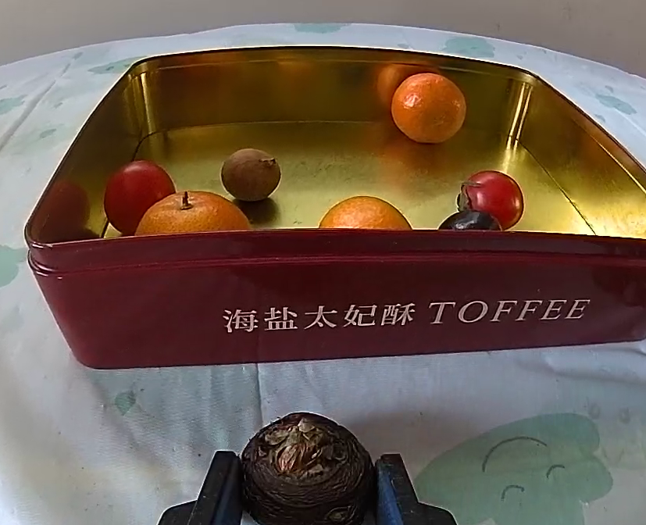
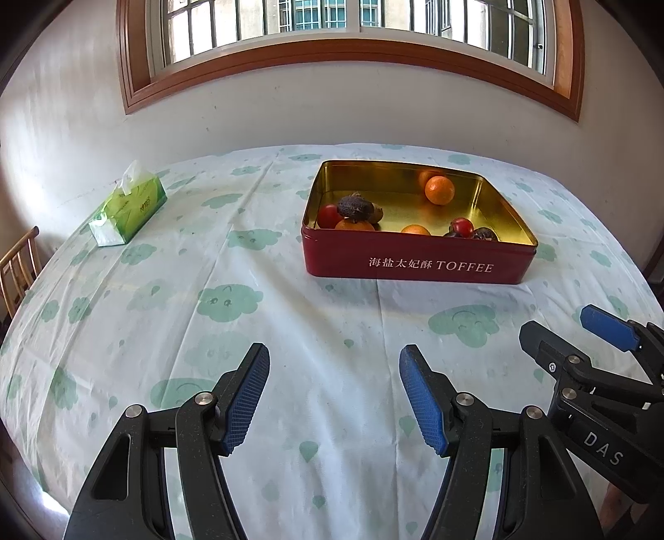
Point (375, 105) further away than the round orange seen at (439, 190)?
Yes
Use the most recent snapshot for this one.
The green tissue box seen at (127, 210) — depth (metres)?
0.289
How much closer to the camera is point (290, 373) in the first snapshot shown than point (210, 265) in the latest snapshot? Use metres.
0.104
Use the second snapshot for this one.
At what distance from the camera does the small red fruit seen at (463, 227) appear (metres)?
0.258
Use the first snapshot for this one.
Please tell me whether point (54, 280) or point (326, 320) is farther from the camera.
point (326, 320)
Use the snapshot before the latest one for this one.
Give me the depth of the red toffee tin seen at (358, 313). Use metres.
0.140
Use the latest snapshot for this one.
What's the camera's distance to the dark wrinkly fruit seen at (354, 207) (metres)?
0.223
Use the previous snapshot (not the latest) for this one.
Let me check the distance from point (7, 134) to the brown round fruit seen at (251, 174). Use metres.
0.226
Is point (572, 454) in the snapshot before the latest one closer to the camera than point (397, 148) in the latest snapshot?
Yes
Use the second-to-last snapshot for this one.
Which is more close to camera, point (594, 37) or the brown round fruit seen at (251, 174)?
brown round fruit seen at (251, 174)
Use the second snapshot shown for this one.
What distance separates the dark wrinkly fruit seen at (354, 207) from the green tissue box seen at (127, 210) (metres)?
0.349
